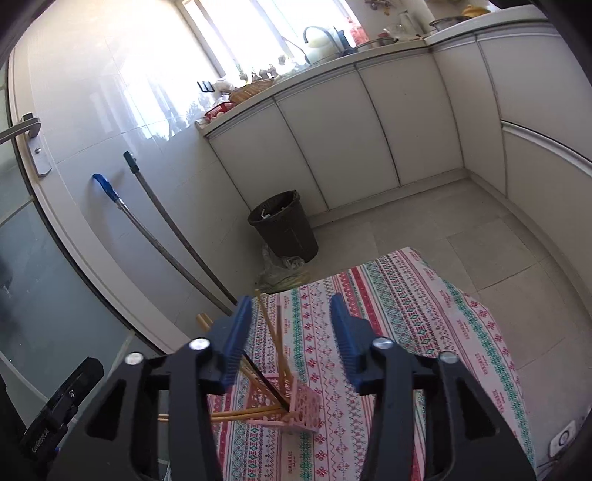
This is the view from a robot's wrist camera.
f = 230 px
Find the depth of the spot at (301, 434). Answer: ~0.263 metres.
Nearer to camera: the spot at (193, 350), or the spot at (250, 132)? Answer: The spot at (193, 350).
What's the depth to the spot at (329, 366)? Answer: ~0.345 metres.
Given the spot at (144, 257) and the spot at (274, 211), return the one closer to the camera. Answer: The spot at (144, 257).
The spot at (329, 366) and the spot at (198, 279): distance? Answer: ~0.574 metres.
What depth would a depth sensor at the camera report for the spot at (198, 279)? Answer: ~0.754 metres.
